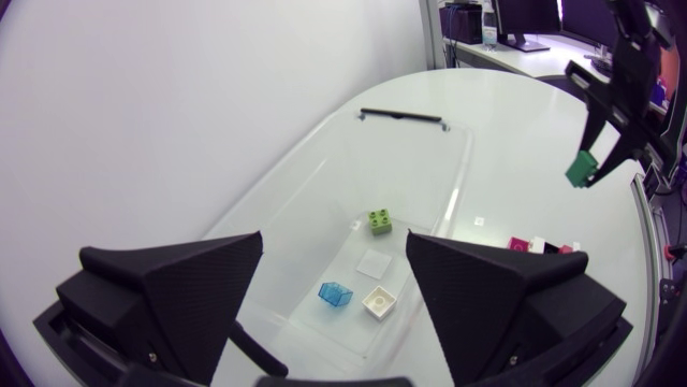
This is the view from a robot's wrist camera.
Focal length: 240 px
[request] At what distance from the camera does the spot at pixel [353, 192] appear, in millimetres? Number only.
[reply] 378
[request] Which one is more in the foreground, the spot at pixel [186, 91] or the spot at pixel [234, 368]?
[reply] spot at pixel [234, 368]
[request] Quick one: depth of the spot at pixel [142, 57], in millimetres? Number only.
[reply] 288
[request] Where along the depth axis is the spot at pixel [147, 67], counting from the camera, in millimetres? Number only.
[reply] 304
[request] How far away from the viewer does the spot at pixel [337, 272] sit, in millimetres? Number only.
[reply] 339
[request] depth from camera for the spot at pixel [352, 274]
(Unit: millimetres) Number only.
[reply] 331
